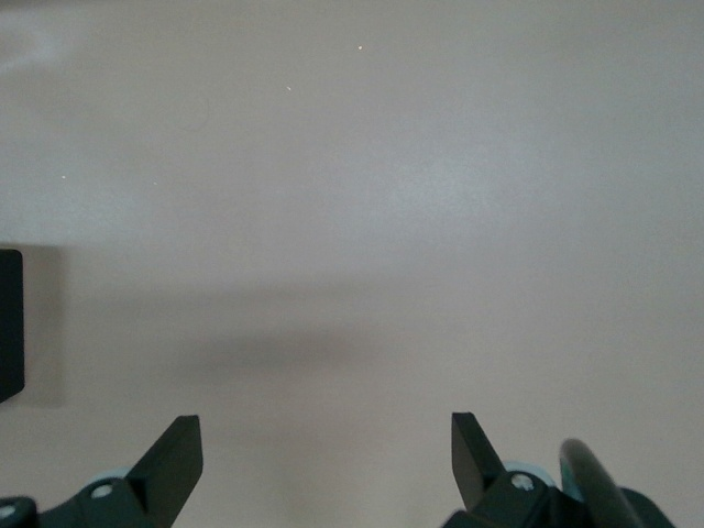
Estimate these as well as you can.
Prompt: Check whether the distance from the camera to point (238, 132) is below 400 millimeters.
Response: No

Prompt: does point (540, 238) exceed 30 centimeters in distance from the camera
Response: Yes

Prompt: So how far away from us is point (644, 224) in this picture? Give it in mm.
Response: I'd say 594 millimeters.

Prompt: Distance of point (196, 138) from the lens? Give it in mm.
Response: It's roughly 611 millimeters from the lens.

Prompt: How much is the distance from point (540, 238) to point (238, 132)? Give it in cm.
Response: roughly 45.7 centimeters

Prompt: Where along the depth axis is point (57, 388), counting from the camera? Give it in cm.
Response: It's 65.8 centimeters away.

